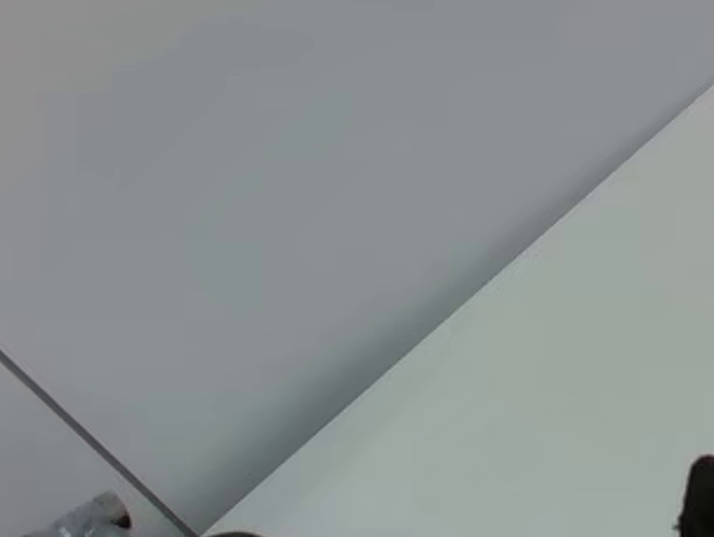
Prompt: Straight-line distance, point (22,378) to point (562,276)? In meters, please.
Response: approx. 0.263 m

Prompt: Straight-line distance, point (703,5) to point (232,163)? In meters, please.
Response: approx. 0.261 m

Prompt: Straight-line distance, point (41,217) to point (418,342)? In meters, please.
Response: approx. 0.204 m

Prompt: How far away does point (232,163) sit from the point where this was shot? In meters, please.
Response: approx. 0.690 m

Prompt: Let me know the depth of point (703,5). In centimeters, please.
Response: approx. 74.6 cm

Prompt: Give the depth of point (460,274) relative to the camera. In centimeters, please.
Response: approx. 74.9 cm

